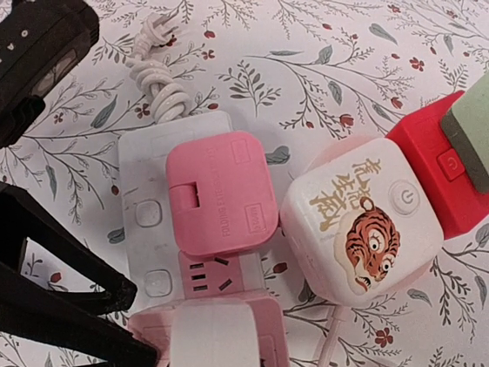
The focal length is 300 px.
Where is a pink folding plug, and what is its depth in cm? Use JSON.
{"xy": [218, 192], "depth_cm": 15.5}
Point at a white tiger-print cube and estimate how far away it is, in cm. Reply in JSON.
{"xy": [363, 232], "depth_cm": 10.2}
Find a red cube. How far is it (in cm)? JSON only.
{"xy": [441, 175], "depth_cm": 9.8}
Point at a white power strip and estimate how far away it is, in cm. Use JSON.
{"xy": [145, 218], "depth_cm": 17.6}
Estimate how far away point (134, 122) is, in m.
0.229
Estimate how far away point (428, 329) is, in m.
0.161
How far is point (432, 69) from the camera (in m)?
0.205
